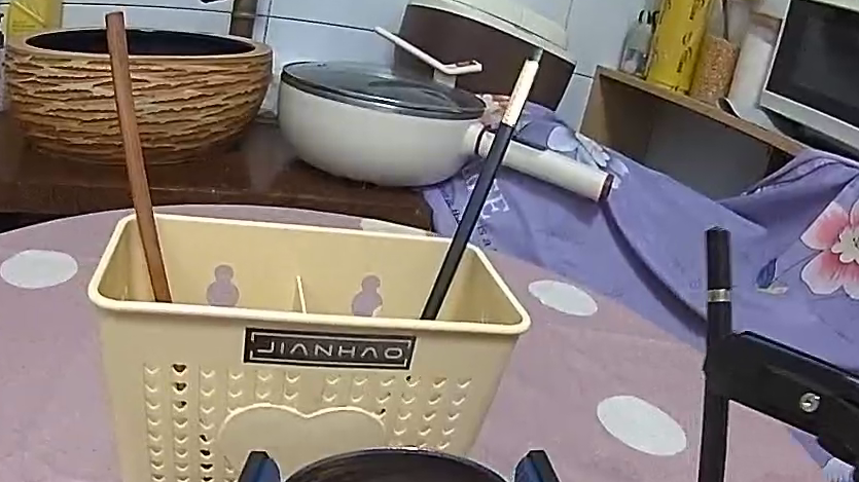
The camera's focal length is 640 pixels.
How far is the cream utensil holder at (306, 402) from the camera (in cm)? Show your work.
Actual size: about 14.4 cm
Opposite edges: (106, 391), (525, 310)
Size in pixels = sqrt((525 - 106)^2 + (391 - 310)^2) = 427 px
Depth = focal length * actual size / size in pixels = 640 * 14.4 / 427 = 21.6 cm
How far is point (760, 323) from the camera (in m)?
0.68
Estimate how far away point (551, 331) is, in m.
0.55
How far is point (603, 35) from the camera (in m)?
1.22
